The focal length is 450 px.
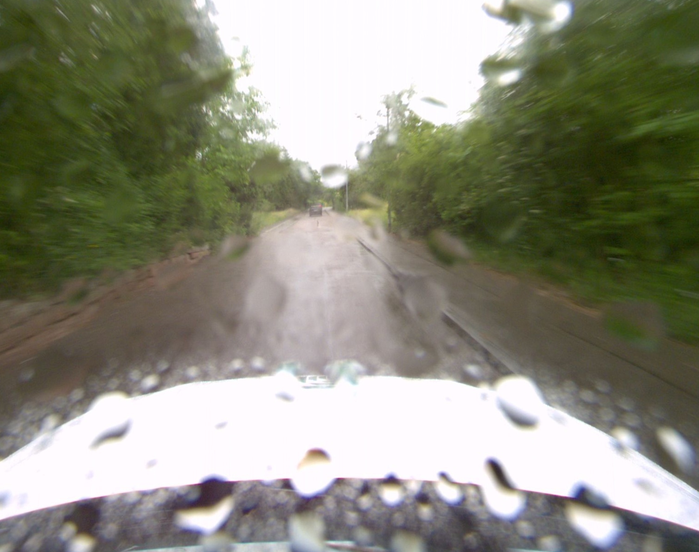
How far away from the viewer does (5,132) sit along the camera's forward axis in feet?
13.1

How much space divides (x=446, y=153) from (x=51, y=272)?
8.75m

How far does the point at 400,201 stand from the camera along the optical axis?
16955 mm

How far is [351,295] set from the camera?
25.7 ft

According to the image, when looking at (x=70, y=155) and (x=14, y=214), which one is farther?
(x=70, y=155)

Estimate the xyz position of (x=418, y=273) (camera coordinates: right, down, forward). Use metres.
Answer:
(1.35, -0.11, 9.21)

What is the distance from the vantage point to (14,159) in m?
4.18

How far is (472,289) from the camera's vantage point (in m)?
7.39

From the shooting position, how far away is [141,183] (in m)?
8.16

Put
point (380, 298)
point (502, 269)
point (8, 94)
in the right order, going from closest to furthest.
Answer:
point (8, 94)
point (380, 298)
point (502, 269)

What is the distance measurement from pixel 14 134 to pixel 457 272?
24.8 feet

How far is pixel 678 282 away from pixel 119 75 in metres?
6.50

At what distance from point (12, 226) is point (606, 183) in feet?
25.7

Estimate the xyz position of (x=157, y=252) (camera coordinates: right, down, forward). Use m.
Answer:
(-3.91, -0.48, 8.82)

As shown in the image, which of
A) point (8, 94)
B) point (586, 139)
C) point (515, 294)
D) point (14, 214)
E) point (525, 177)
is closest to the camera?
point (8, 94)

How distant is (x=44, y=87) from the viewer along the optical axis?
4.35 m

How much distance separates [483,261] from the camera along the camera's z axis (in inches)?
390

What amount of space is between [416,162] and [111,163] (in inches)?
329

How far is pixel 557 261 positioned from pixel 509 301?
139 cm

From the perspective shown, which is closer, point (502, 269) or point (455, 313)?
point (455, 313)

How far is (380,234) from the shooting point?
20060 millimetres

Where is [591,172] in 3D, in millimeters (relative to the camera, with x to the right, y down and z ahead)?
(3305, -1442, 6330)

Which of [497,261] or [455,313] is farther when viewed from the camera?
[497,261]
